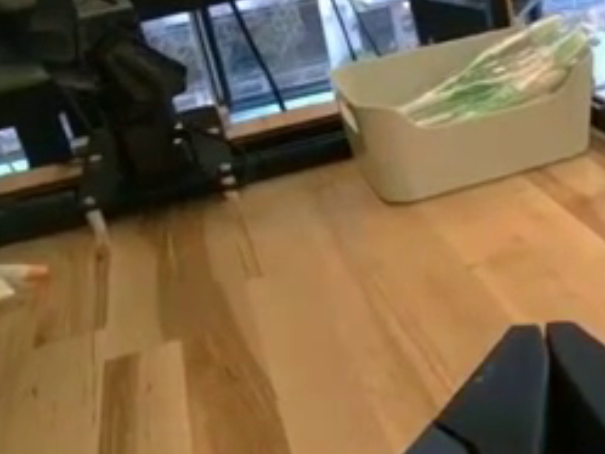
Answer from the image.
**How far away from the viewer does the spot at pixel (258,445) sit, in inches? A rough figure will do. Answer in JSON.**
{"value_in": 15}

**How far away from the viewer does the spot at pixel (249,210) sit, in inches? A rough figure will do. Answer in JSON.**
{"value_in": 26}

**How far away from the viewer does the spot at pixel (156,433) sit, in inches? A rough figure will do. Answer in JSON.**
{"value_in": 17}

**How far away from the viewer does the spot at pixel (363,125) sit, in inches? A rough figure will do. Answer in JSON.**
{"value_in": 23}

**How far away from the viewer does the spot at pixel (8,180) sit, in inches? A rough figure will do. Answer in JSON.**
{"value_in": 32}

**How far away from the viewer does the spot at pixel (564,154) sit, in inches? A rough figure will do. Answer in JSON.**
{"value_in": 24}

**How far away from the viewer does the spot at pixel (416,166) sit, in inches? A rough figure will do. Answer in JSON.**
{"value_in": 23}

